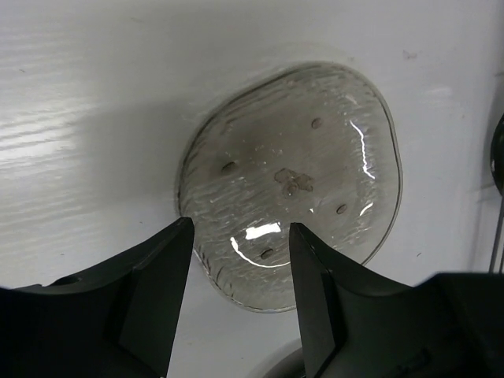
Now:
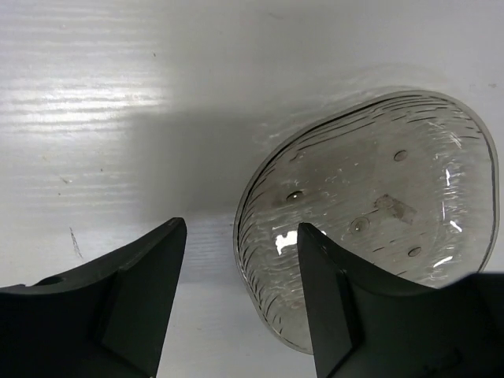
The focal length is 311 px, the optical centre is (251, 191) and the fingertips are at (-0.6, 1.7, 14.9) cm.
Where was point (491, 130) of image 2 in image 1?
[382, 93]
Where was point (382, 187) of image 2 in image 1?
[305, 152]
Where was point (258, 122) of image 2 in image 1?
[186, 102]
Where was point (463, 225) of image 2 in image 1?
[377, 180]
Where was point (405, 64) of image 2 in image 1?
[302, 44]
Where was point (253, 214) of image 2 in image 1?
[190, 189]
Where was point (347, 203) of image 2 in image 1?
[277, 170]
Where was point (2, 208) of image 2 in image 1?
out of view
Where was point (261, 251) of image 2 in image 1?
[203, 223]
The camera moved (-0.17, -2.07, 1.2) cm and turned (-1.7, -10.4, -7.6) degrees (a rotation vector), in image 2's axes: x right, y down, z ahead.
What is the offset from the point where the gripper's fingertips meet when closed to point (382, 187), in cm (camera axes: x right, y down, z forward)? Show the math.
Same point in image 1: (305, 152)
Lens distortion: small
Without the rotation = (305, 152) rotated by (1.7, 10.4, 7.6) degrees = (372, 152)
Parallax in y = 152 - 187 = -35 px
Pixels from centre = 152 - 191 = -39 px
Depth = (focal length · move down - pixels from centre · move ahead) / parallax = (311 · (-2.07) - (-39) · 1.2) / (-35) = (-643.77 - (-46.8)) / (-35) = -596.97 / (-35) = 17.1 cm
Right of the camera = (x - centre x) · depth / focal length = (382 - 251) · 17.1 / 311 = 7.2 cm
Down from the camera = (y - centre y) · depth / focal length = (187 - 191) · 17.1 / 311 = -0.2 cm
Offset = (right, down, depth) - fingertips = (7.2, -0.2, 17.1) - (-0.6, 1.7, 14.9) = (7.8, -1.9, 2.2) cm
Is that point where the fingertips would close? no
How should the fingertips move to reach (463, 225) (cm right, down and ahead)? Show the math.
Same point in image 1: (377, 180)
Lens distortion: small
Without the rotation = (377, 180) rotated by (1.7, 10.4, 7.6) degrees = (450, 192)
Parallax in y = 192 - 225 = -33 px
Pixels from centre = 192 - 191 = 1 px
Depth = (focal length · move down - pixels from centre · move ahead) / parallax = (311 · (-2.07) - 1 · 1.2) / (-33) = (-643.77 - 1.2) / (-33) = -644.97 / (-33) = 19.5 cm
Right of the camera ≈ 13.5 cm
Down from the camera ≈ 2.1 cm
Offset = (right, down, depth) - fingertips = (13.5, 2.1, 19.5) - (-0.6, 1.7, 14.9) = (14.1, 0.4, 4.6) cm
Is that point where the fingertips would close? no
